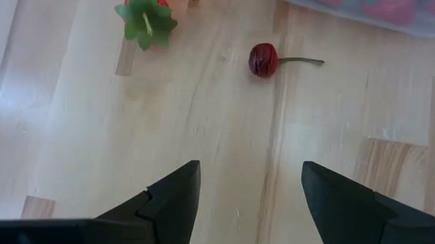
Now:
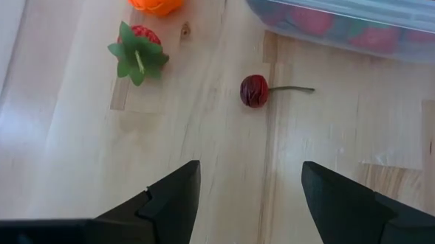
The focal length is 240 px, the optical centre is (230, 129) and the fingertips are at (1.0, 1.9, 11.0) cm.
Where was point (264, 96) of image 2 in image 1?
[273, 65]
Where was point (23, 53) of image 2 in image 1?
[25, 14]
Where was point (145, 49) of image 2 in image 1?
[153, 11]
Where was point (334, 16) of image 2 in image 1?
out of view
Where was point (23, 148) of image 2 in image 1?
[25, 119]
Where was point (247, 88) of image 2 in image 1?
[256, 56]
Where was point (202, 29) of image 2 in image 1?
out of view
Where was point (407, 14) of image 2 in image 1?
out of view
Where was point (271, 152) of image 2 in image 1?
[277, 127]
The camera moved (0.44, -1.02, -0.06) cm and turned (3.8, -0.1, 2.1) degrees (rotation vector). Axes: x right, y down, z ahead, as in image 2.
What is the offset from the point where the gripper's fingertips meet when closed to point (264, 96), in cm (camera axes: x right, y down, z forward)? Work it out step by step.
Match in image 1: (273, 65)
Lens distortion: small
With the camera's turn undone = (273, 65) rotated by (-3.8, 0.1, -2.1) degrees = (271, 80)
Shift in y = 80 - 96 = -16 px
Pixels from centre = 80 - 129 = -49 px
Depth = (focal length * move down - pixels from centre * move ahead) / shift = (240 * (-1.02) - (-49) * (-0.06)) / (-16) = (-244.8 - 2.94) / (-16) = -247.74 / (-16) = 15.5 cm
Right of the camera = (x - centre x) * depth / focal length = (264 - 230) * 15.5 / 240 = 2.2 cm
Down from the camera = (y - centre y) * depth / focal length = (96 - 129) * 15.5 / 240 = -2.1 cm
Offset = (right, down, depth) - fingertips = (2.2, -2.1, 15.5) - (1.0, 1.9, 11.0) = (1.2, -4.0, 4.5) cm
Is that point where the fingertips would close? no
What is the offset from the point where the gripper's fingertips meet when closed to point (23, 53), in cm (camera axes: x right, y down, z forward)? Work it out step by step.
Match in image 1: (25, 14)
Lens distortion: small
With the camera's turn undone = (25, 14) rotated by (-3.8, 0.1, -2.1) degrees = (28, 40)
Shift in y = 40 - 53 = -13 px
Pixels from centre = 40 - 129 = -89 px
Depth = (focal length * move down - pixels from centre * move ahead) / shift = (240 * (-1.02) - (-89) * (-0.06)) / (-13) = (-244.8 - 5.34) / (-13) = -250.14 / (-13) = 19.2 cm
Right of the camera ≈ -16.8 cm
Down from the camera ≈ -6.2 cm
Offset = (right, down, depth) - fingertips = (-16.8, -6.2, 19.2) - (1.0, 1.9, 11.0) = (-17.8, -8.1, 8.2) cm
Is that point where the fingertips would close? no
